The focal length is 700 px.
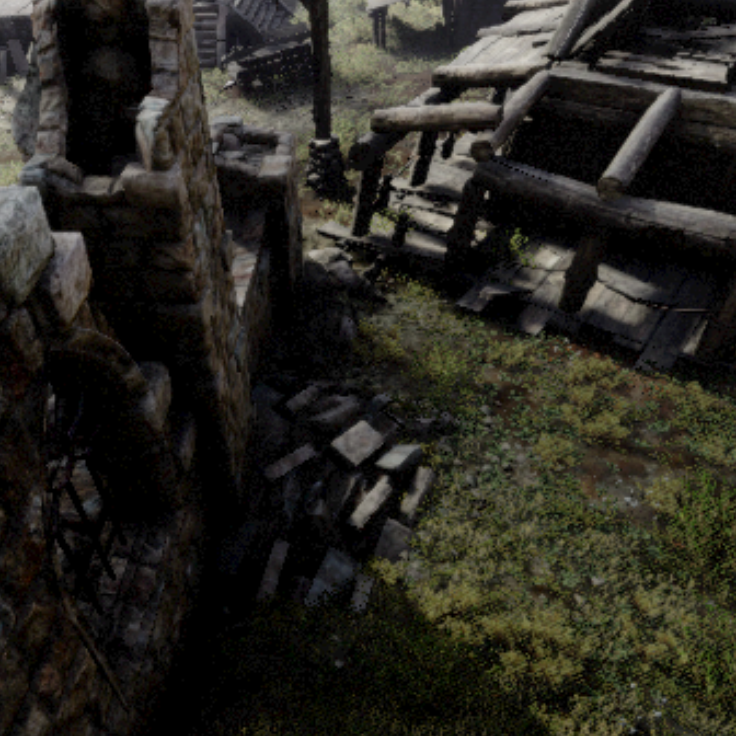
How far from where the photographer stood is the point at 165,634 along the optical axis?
21.9 feet

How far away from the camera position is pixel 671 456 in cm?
1056

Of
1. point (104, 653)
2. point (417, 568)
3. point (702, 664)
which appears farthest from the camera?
point (417, 568)

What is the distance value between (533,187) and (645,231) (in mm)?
1879

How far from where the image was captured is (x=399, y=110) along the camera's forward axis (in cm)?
1332

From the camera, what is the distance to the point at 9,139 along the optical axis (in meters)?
20.1

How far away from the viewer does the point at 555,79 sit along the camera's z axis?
1350 centimetres

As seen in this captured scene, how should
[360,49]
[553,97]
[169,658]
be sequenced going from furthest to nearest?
[360,49], [553,97], [169,658]

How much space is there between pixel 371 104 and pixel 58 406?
17908mm

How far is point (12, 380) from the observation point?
3.70 m

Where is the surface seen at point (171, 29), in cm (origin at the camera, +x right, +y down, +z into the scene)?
(-159, -269, 548)

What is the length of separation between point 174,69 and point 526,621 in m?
6.58

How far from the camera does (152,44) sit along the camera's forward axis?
544 cm

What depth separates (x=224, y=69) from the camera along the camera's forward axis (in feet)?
76.6

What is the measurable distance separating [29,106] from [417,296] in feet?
30.0

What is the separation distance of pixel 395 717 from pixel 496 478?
12.6 feet

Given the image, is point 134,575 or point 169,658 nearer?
point 134,575

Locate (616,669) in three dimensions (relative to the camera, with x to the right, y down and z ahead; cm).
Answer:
(253, 318, 776)

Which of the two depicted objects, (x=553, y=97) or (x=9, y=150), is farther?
(x=9, y=150)

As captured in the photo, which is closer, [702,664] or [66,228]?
[66,228]

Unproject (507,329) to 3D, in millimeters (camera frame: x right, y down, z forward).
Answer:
(2368, -655, 13054)

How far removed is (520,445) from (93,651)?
23.3 feet

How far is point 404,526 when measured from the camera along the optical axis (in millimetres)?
9050
